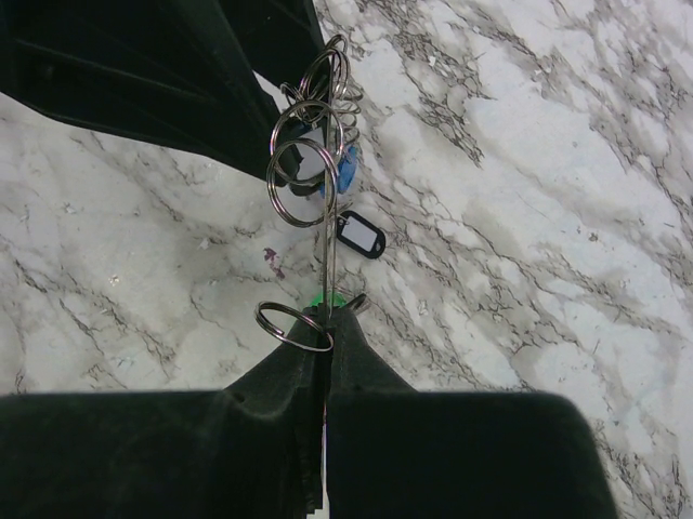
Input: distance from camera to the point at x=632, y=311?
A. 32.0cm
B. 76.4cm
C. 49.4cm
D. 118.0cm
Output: A.
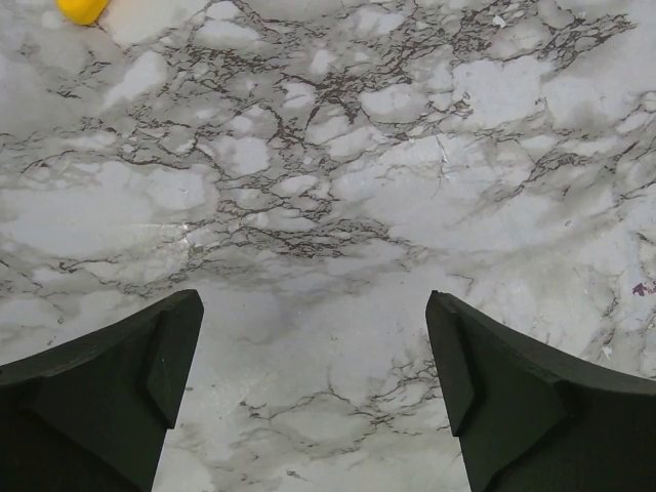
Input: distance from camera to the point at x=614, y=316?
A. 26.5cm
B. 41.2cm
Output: A.
